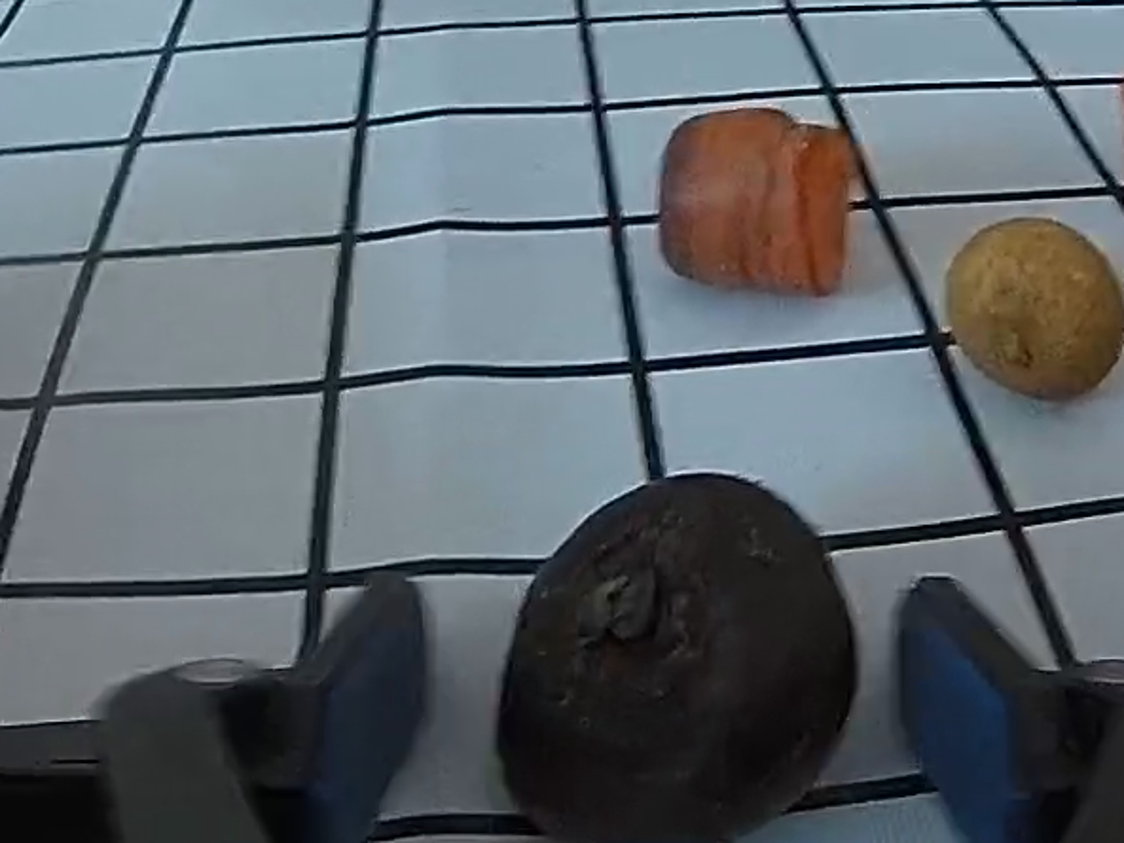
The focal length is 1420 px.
If the yellow-brown round fruit seen at column 1033, row 309 gets towed away from the middle of the image, which side goes last, right or left? Answer: left
If you kept only the pixel columns with index above width / 2, would the yellow-brown round fruit seen at column 1033, row 309 still be visible? Answer: yes
